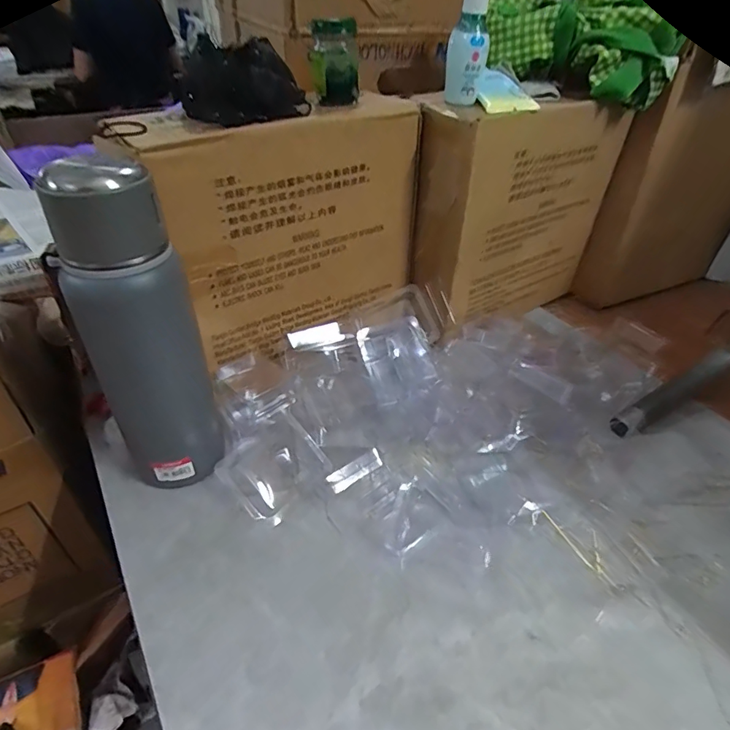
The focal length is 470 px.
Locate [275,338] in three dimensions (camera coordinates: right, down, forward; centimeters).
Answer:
(-9.8, -2.9, 52.0)

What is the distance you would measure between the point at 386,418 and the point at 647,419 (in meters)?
0.283

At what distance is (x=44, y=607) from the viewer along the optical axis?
643 mm

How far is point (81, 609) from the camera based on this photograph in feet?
2.245

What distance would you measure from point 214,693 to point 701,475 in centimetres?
47.5

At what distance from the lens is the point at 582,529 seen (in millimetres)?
411

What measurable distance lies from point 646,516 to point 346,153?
0.438 metres

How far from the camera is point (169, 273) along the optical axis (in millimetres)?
331

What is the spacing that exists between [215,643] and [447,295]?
408 mm

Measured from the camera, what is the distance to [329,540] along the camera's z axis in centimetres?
39.8

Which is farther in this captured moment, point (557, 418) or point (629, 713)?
point (557, 418)

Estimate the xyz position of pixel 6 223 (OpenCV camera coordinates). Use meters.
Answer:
(-0.358, -0.141, 0.474)

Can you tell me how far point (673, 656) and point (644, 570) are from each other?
0.065 meters

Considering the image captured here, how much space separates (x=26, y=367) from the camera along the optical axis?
57.4cm

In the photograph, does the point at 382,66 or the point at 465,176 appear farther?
the point at 382,66

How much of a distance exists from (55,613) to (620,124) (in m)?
0.981

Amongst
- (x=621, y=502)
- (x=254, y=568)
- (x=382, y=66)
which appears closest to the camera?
(x=254, y=568)

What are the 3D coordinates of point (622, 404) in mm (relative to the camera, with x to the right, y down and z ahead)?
(278, 43, 512)

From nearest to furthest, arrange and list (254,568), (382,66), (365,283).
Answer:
1. (254,568)
2. (365,283)
3. (382,66)

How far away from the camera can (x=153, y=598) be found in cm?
36.3

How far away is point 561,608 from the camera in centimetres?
36.4

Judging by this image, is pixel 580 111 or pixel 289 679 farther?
pixel 580 111

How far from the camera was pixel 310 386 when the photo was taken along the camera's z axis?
484 mm
